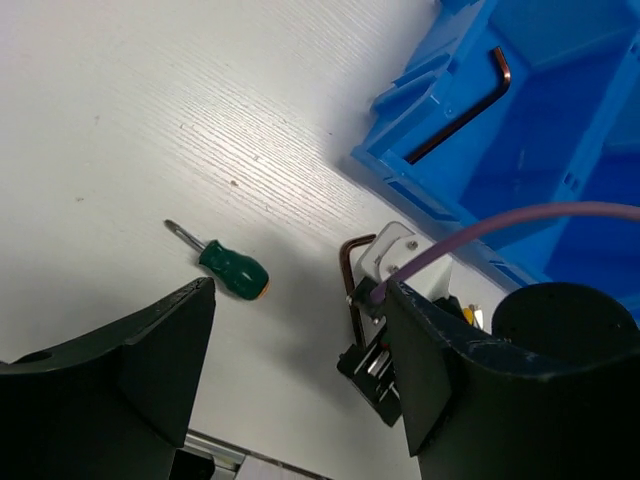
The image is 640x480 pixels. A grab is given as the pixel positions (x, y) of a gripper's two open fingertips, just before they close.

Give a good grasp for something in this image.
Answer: [[200, 282], [228, 231]]

